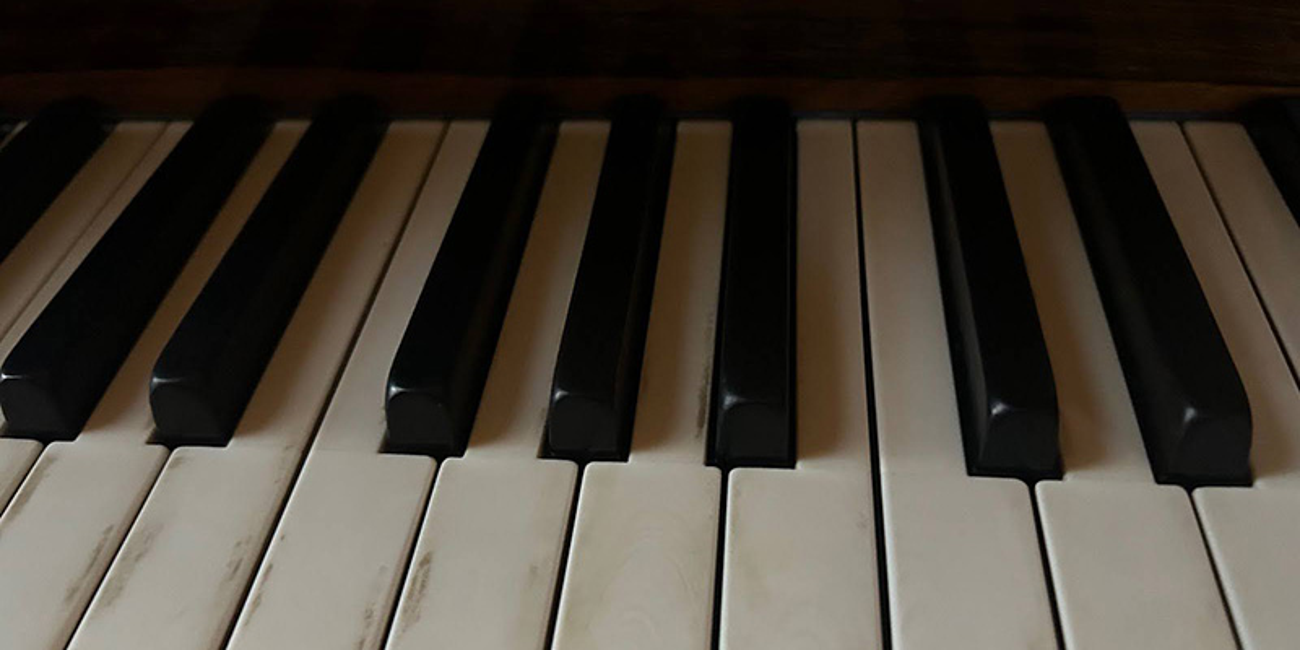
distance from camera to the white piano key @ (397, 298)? It's 15.0 inches away.
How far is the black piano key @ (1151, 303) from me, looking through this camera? Approximately 13.8 inches.
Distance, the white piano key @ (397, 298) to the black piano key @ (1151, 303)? Approximately 5.7 inches.
